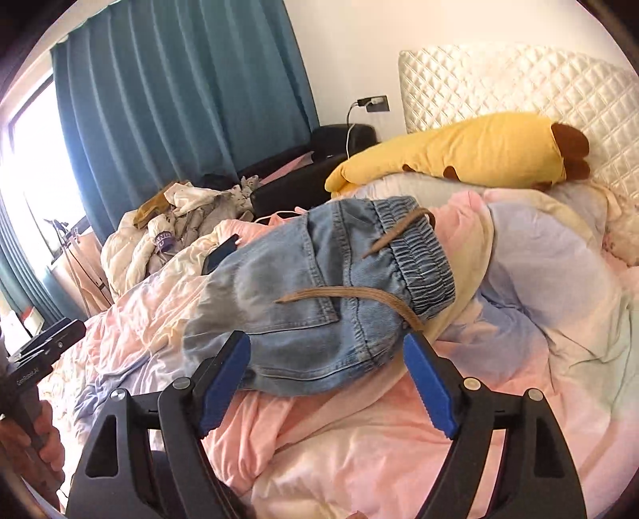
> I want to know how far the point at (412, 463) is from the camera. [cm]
17.7 centimeters
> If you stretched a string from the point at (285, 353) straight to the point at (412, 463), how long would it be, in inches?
7.5 inches
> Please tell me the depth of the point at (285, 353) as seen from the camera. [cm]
27.0 centimeters
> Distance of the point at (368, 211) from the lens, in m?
0.283 meters
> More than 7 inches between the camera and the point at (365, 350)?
Yes
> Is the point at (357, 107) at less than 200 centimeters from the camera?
Yes
